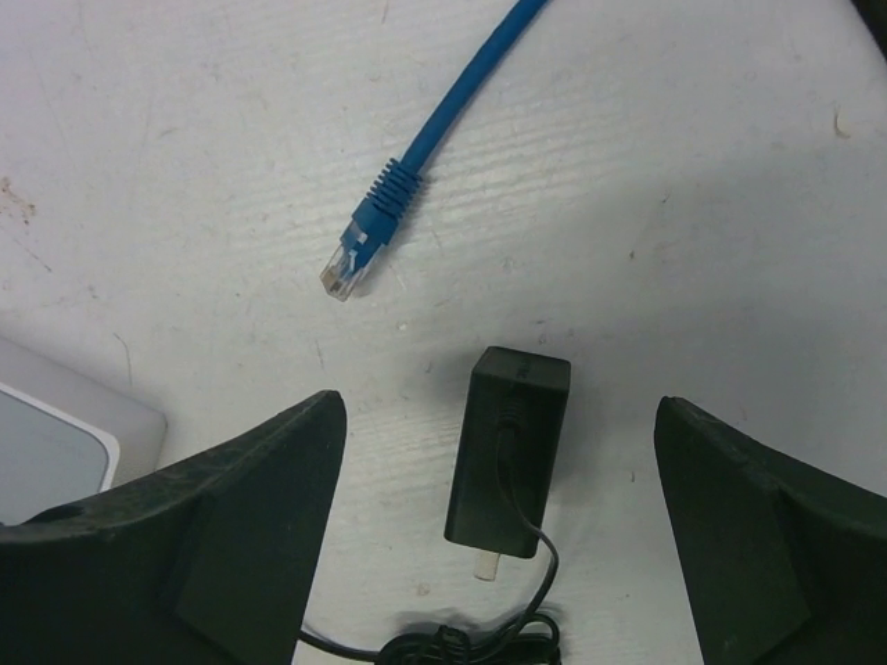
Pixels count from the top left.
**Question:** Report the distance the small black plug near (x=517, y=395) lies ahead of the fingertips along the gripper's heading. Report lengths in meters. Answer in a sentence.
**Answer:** Only counting the approach direction, the small black plug near (x=517, y=395) is forward of the fingertip plane by 0.007 m.

